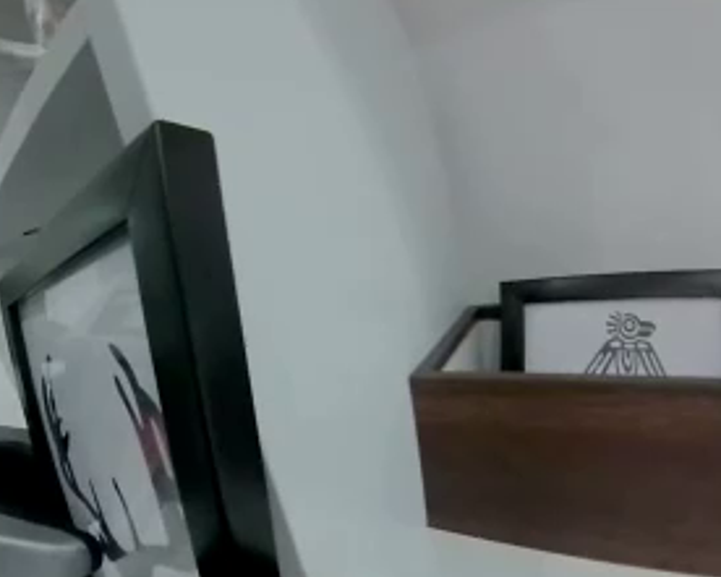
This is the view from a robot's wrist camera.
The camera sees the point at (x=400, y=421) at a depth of 18.0 cm.
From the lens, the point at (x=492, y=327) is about 27.7 cm away.
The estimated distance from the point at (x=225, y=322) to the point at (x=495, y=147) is 25.6 cm.
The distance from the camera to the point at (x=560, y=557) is 16.6 cm.
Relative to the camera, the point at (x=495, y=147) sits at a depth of 28.6 cm.
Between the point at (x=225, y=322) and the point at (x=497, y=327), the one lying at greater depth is the point at (x=497, y=327).
